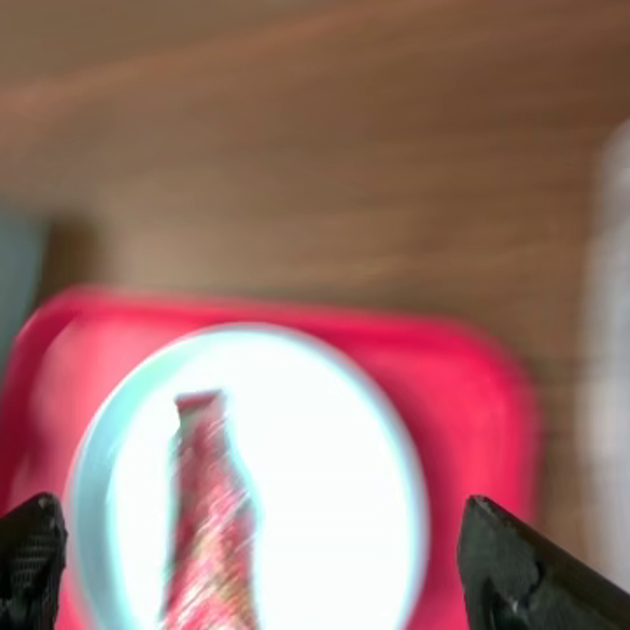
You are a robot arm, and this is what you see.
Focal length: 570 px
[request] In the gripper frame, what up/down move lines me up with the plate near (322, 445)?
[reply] 10.4 cm down.
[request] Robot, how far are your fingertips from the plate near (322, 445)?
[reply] 19.0 cm.
